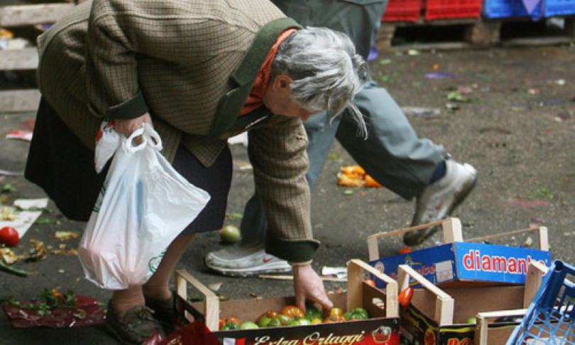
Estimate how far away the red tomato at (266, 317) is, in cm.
293.4
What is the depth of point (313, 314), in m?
3.00
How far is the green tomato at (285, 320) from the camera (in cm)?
285.0
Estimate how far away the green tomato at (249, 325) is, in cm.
281.1
